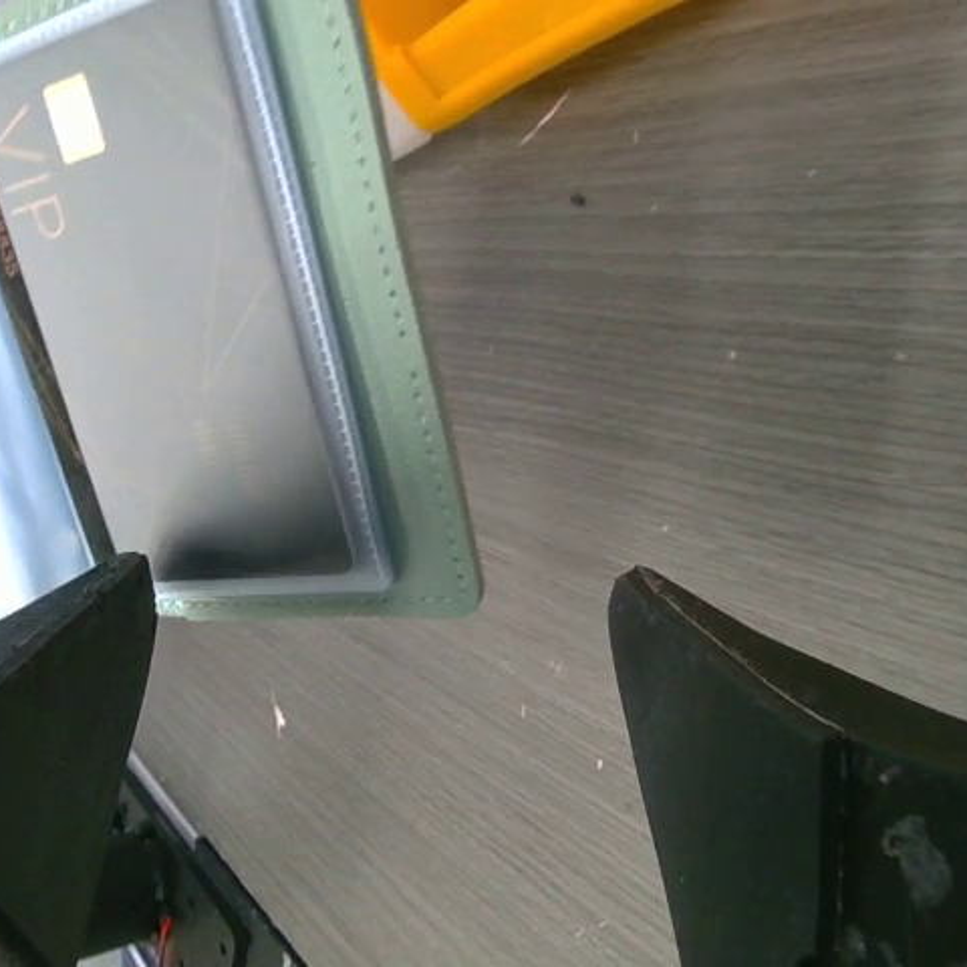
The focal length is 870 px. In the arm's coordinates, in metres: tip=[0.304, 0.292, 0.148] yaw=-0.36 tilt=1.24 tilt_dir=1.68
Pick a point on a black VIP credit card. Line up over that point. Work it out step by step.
Black VIP credit card: pixel (111, 156)
Spot straight below the gripper: (379, 584)
Error right in the picture ≈ 0.003 m
Error up in the picture ≈ 0.061 m
Picture right, in the arm's axes = (cos(yaw), sin(yaw)) = (cos(-0.36), sin(-0.36)) = (0.936, -0.352)
Picture up, in the arm's axes = (-sin(yaw), cos(yaw)) = (0.352, 0.936)
Move = error right × picture right + error up × picture up = 0.003 × (0.936, -0.352) + 0.061 × (0.352, 0.936) = (0.024, 0.056) m
New position = tip + move = (0.304, 0.292) + (0.024, 0.056) = (0.328, 0.348) m
Length of the move = √(0.024² + 0.056²) = 0.061 m
Lined up before the move (within 0.02 m)? 0.061 ≥ 0.02, so no
